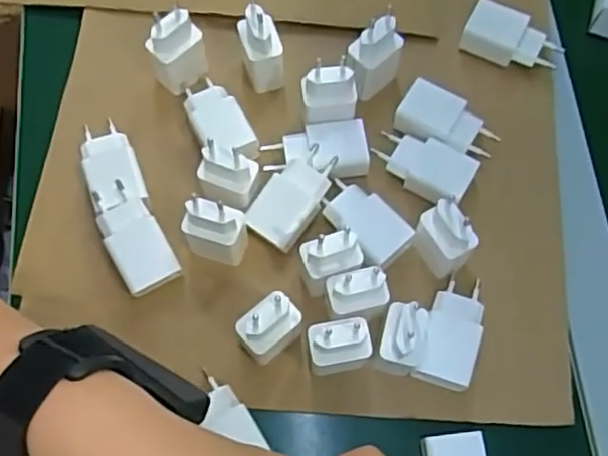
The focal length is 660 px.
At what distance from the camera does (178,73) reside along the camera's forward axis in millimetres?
545

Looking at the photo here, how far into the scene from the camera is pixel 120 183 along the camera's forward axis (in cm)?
48.5

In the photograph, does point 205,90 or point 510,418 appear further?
point 205,90

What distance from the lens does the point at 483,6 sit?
54.1 centimetres

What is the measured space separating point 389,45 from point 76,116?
25.5cm

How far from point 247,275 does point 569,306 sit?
239mm

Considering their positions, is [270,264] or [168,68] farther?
[168,68]

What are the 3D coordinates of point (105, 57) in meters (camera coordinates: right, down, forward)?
(-0.162, -0.138, 0.560)

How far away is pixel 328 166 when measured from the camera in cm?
49.3

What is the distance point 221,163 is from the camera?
456mm

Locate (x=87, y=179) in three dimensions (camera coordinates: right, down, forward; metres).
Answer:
(-0.156, -0.034, 0.490)

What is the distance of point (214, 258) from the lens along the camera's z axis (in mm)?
492

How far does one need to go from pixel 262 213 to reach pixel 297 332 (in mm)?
89

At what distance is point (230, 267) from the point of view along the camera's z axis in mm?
491

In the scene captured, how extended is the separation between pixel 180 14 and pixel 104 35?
10.0 centimetres

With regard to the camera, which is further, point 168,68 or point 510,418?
point 168,68

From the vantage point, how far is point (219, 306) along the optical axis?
487 millimetres

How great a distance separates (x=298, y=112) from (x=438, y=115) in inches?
4.56

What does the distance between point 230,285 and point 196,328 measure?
41 millimetres

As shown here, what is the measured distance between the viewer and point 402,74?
582 millimetres

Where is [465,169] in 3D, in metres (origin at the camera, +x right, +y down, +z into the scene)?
(0.122, -0.043, 0.500)
